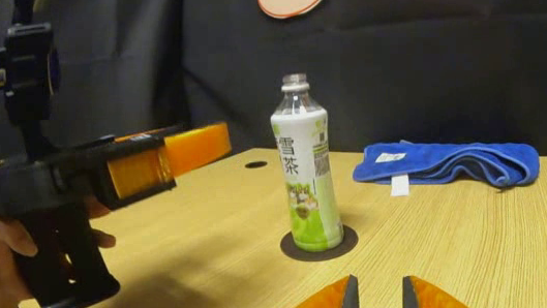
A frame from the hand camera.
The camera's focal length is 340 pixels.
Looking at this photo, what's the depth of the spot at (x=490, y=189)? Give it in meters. The distance between the lens and the spot at (x=490, y=189) is 0.425 metres.
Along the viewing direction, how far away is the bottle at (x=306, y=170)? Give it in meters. Relative to the camera, the bottle at (x=306, y=170) sits at a depth of 0.340 metres.
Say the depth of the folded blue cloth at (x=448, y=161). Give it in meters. The folded blue cloth at (x=448, y=161) appears at a camera distance of 0.489 metres.
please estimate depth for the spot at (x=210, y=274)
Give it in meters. From the lens, the spot at (x=210, y=274) is about 0.359 metres away.
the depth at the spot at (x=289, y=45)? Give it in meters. From the viewpoint of this photo, the spot at (x=289, y=45) is 0.774 metres away.
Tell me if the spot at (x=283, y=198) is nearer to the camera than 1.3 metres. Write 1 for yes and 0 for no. 1
